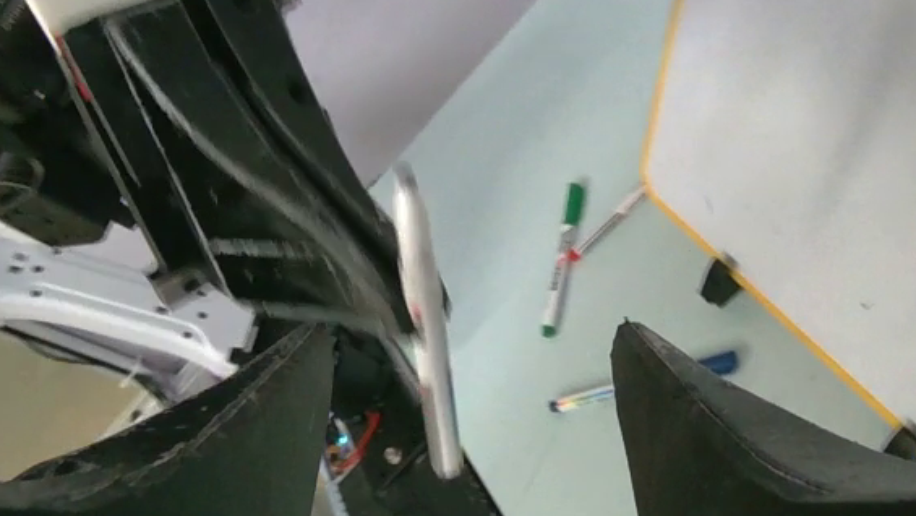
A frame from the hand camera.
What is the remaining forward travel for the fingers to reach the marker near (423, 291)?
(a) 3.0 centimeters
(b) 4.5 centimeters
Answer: (a)
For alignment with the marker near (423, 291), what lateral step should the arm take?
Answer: Left 1.3 centimeters.
